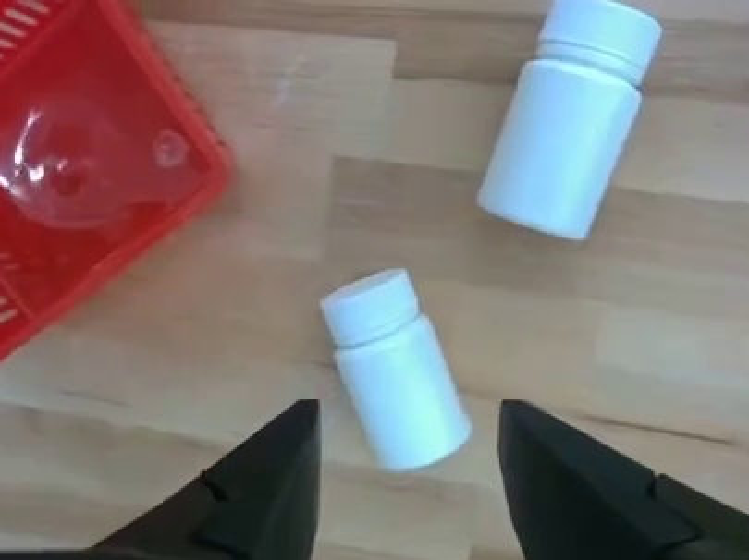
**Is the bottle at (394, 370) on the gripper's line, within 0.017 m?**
Nope

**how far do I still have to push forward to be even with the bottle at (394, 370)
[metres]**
~0.105 m

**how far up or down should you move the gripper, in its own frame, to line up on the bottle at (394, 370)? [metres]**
Down 0.036 m

